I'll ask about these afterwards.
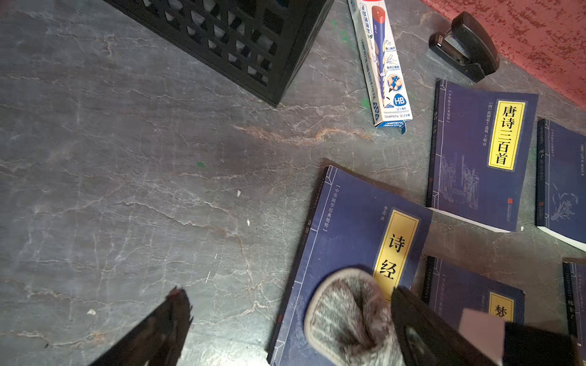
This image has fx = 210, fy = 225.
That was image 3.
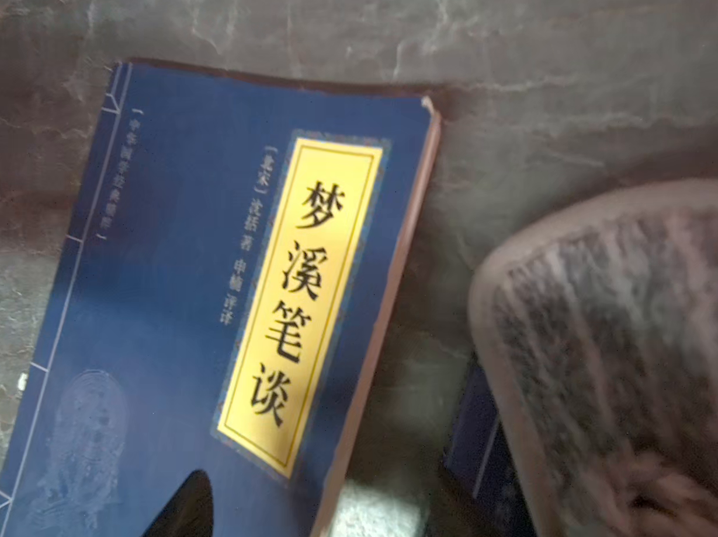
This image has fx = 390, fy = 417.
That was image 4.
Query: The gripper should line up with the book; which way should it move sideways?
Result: Left
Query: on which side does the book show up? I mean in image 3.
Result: Right
